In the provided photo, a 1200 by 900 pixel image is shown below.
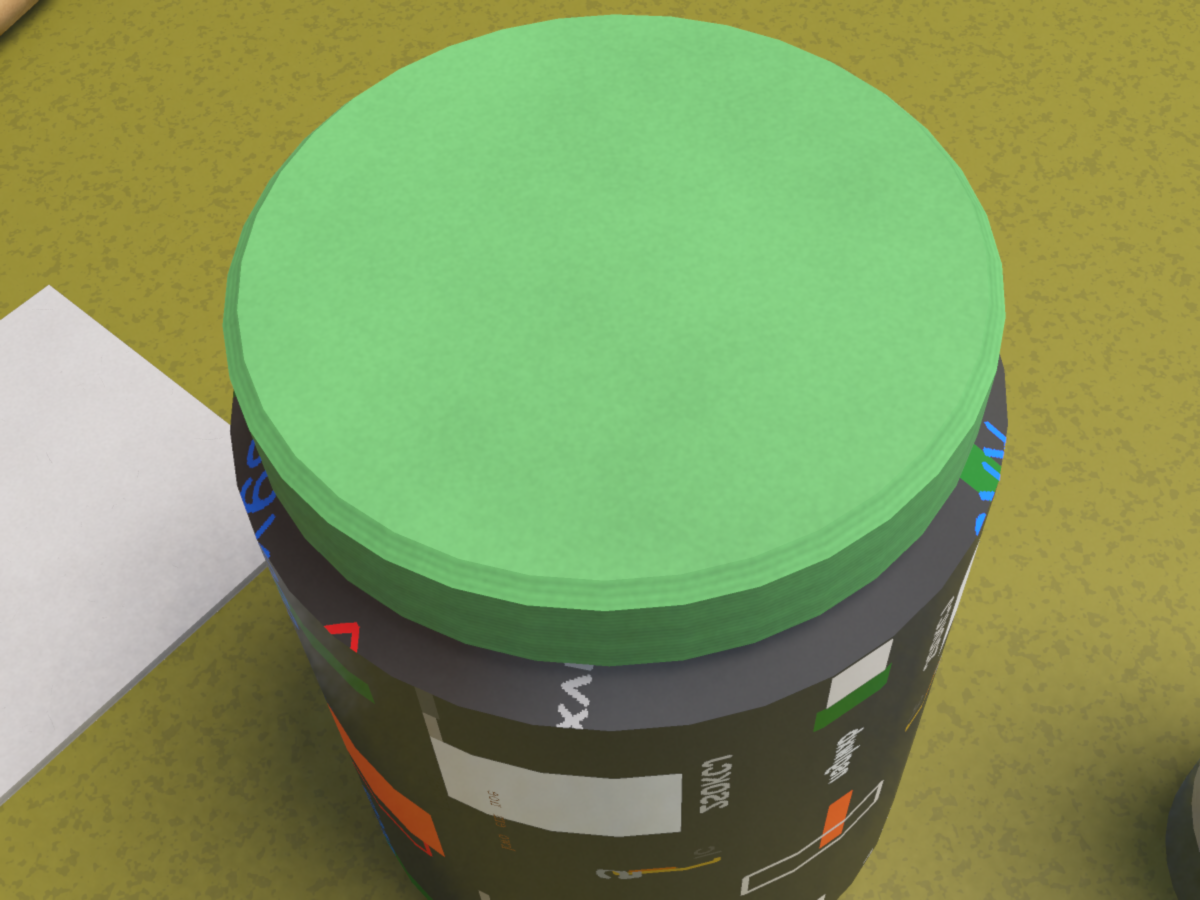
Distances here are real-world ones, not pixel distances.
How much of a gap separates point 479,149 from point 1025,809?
5.73 inches

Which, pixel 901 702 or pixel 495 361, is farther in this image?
pixel 901 702

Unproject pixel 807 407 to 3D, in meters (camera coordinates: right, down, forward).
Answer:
(0.020, -0.004, 0.144)

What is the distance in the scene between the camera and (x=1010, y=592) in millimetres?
265

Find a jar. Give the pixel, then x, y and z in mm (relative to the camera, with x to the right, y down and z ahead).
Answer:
(620,452), at (2, 0, 142)

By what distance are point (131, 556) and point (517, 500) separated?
157 mm

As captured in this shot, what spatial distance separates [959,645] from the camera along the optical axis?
260mm

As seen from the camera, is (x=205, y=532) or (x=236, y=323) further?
(x=205, y=532)

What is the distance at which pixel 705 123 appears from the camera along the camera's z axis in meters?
0.167

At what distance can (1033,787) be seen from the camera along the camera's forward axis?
244 millimetres

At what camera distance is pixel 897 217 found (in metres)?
0.158

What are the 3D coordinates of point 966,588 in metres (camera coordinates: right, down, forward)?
(0.066, 0.025, 0.266)

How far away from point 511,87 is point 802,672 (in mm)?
75

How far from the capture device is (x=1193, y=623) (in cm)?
26.0

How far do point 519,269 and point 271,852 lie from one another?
130 millimetres

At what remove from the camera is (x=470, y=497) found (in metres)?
0.139

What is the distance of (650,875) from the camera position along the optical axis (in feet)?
0.597

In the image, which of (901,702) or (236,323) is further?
(901,702)
